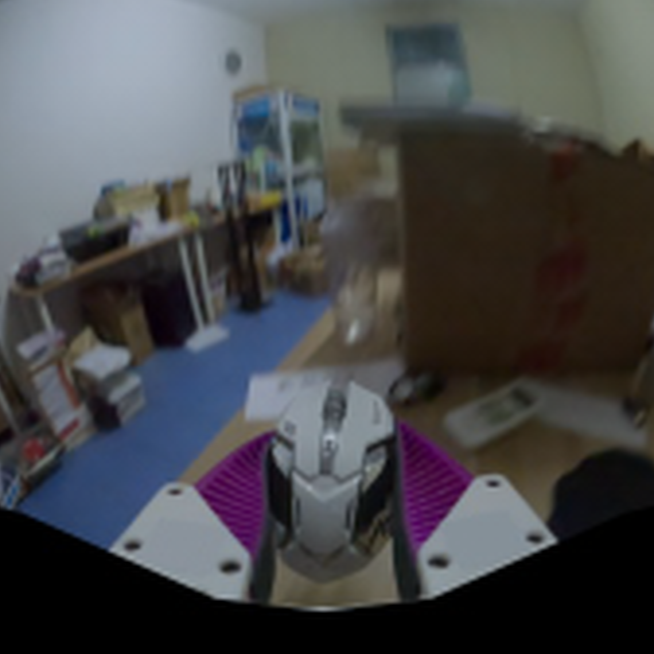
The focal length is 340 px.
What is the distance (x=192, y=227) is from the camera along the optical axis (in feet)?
6.857

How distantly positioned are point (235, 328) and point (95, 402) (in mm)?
1148

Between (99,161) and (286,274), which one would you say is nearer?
(99,161)

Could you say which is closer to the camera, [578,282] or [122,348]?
[578,282]

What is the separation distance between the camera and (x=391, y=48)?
2.784m

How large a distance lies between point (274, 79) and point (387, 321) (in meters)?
4.233

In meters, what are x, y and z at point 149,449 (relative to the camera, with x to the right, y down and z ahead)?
(-0.774, 0.554, 1.285)

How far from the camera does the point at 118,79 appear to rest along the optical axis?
5.377ft

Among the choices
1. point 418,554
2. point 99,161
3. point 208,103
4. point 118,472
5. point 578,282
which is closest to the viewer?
point 418,554

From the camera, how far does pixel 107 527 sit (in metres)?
0.858

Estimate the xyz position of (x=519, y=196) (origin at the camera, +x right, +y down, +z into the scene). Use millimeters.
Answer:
(218, -142, 317)

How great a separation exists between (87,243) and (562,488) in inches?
79.52

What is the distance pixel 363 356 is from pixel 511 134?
0.373 m

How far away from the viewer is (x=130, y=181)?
205.9 centimetres

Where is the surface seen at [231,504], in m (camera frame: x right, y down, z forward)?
(-0.030, 0.056, 0.094)

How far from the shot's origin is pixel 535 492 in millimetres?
249

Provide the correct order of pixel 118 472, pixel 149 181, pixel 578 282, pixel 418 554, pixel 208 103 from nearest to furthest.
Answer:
pixel 418 554 → pixel 578 282 → pixel 118 472 → pixel 149 181 → pixel 208 103

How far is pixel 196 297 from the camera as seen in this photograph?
7.672 ft

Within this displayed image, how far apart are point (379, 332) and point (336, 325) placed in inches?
2.96

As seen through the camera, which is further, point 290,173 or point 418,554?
point 290,173

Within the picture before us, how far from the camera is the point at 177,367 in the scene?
6.265ft

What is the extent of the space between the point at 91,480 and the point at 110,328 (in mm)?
1051

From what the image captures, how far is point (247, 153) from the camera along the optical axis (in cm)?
318.3
